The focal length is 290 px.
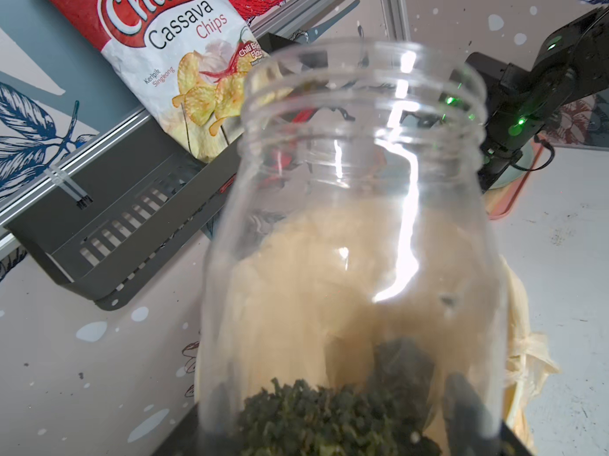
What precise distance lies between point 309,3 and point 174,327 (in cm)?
58.4

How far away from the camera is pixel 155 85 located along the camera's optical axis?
0.364m

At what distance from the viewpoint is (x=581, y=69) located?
0.276 meters

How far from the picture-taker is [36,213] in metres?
0.337

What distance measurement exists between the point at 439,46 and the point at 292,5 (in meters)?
0.410

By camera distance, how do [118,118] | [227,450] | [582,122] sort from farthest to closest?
1. [582,122]
2. [118,118]
3. [227,450]

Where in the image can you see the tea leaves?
[334, 433]

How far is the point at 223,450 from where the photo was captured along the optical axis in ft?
0.288

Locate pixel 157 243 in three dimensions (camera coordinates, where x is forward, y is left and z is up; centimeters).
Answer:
(32.2, 15.1, -1.6)

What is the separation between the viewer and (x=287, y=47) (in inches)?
17.97

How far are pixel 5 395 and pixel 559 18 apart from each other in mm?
1045

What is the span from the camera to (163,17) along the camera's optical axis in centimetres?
34.9

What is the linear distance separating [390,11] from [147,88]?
623mm

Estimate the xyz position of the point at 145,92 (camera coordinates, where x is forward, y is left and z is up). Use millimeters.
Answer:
(364, 185, 149)

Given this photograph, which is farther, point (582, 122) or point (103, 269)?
point (582, 122)

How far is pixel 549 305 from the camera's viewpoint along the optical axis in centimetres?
43.1

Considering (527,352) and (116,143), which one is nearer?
(527,352)

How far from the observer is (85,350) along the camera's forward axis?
45.4cm
